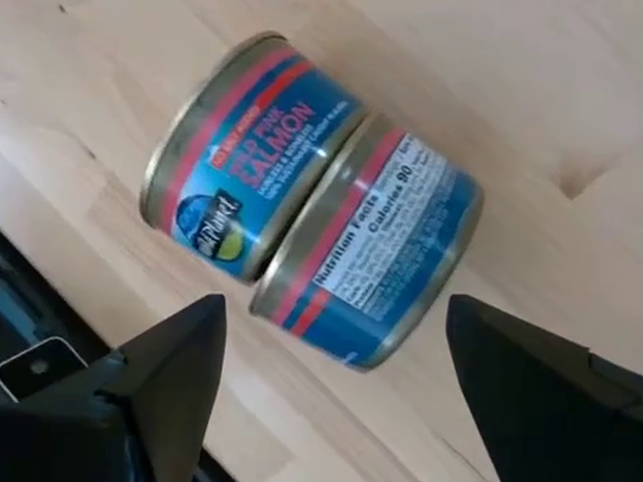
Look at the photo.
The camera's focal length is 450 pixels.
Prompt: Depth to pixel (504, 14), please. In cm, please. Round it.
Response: 18 cm

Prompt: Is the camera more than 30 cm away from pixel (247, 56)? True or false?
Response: false

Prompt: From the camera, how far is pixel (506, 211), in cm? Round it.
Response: 19 cm

